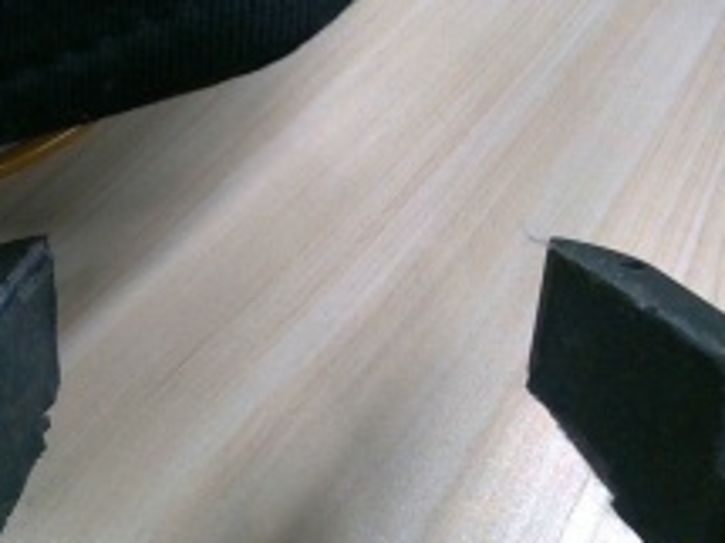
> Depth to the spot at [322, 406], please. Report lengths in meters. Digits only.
0.157
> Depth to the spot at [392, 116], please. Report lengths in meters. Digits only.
0.210
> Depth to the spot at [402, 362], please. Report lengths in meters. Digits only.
0.167
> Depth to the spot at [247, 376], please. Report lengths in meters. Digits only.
0.158
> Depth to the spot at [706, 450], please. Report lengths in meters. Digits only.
0.079
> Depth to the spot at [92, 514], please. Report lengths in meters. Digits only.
0.135
